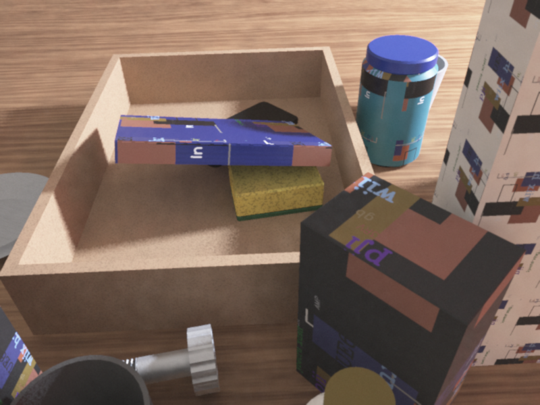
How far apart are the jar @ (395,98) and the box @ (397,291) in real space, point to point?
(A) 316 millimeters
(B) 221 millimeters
A
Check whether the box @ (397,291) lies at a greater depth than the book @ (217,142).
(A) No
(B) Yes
A
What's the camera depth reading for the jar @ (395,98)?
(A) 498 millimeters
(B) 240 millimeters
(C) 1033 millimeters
A
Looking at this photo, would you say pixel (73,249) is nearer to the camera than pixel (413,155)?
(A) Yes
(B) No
A
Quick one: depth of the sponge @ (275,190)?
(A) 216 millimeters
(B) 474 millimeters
B
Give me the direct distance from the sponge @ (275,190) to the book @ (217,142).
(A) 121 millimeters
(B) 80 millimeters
B
